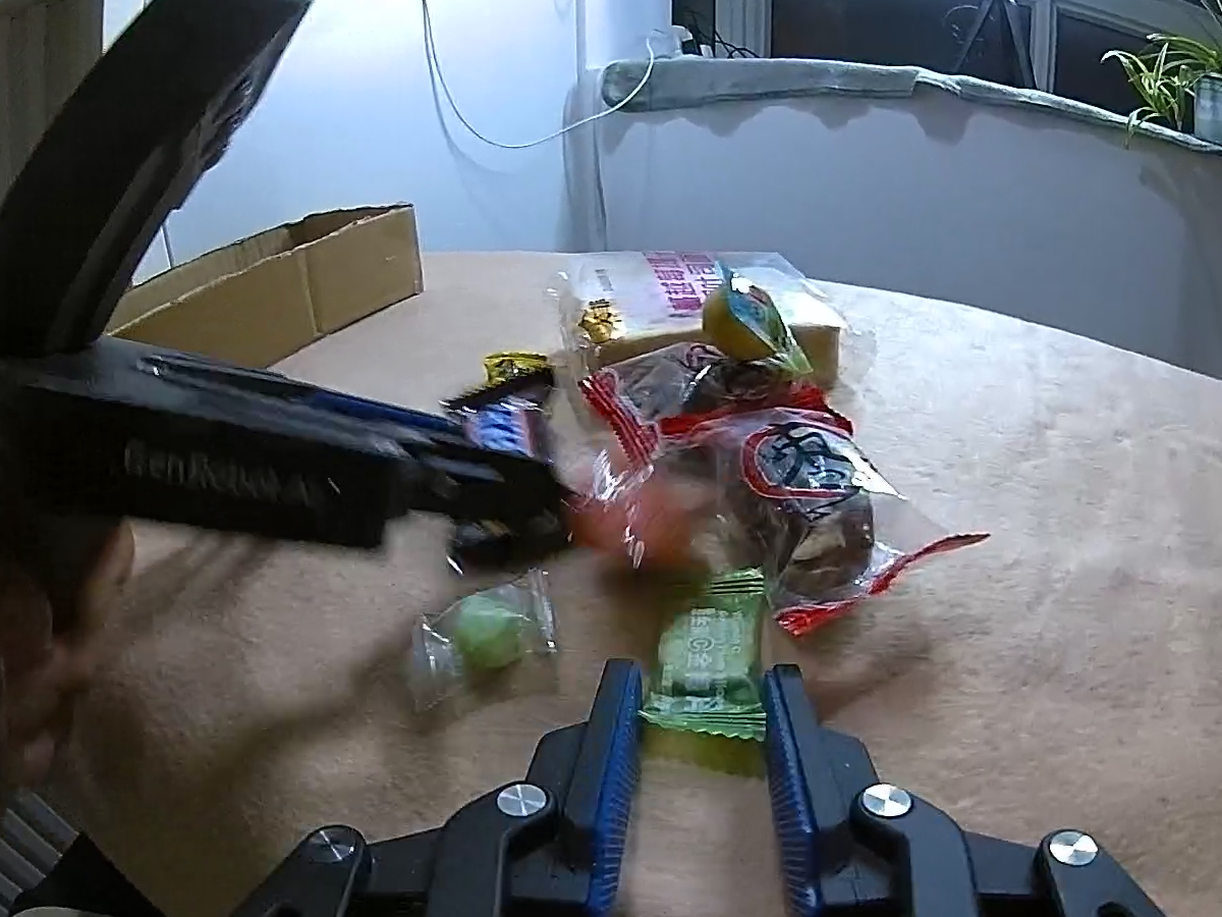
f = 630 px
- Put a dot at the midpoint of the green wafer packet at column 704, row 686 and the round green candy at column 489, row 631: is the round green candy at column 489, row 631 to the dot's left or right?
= left
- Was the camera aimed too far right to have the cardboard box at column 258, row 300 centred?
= yes
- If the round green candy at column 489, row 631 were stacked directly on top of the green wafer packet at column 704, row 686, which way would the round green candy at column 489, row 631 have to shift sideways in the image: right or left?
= right
